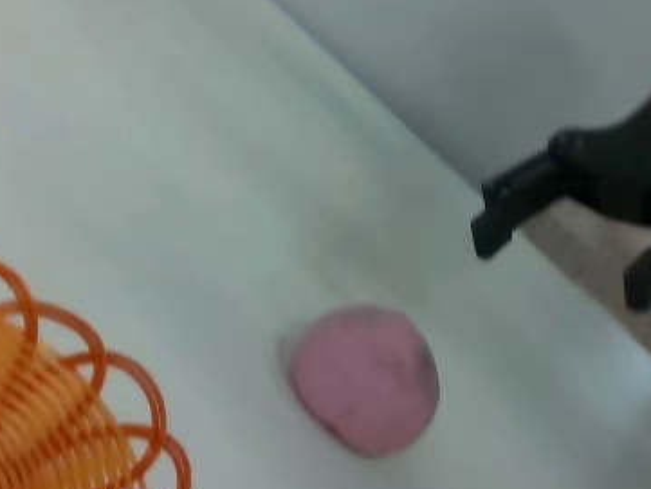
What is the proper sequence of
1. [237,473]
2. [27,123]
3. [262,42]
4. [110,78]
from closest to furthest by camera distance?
[237,473] → [27,123] → [110,78] → [262,42]

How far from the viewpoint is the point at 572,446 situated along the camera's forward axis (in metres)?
0.614

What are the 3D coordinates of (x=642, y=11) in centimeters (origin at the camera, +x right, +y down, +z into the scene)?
(22.2, -16.4, 80.1)

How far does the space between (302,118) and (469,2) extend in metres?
0.186

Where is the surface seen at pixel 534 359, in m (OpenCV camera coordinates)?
(0.126, 0.070, 0.675)

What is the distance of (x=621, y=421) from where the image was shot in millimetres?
691

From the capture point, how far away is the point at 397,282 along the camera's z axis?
630mm

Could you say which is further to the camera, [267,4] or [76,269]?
[267,4]

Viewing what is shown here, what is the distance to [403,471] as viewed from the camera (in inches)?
18.85

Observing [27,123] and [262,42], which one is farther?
[262,42]

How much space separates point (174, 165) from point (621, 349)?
1.270 ft

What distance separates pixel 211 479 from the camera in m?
0.390

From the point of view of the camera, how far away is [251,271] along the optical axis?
0.525 m

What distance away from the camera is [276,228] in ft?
1.906

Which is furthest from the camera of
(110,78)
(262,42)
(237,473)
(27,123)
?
(262,42)

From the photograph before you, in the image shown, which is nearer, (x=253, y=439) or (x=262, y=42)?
(x=253, y=439)

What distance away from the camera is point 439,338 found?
0.608m

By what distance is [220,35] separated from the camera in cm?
75.4

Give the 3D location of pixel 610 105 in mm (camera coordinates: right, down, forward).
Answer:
(207, -101, 826)

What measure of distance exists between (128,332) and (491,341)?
28.8 cm

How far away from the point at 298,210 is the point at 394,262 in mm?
71

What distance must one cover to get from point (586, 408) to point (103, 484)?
44.1 cm

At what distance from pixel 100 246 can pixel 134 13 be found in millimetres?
267
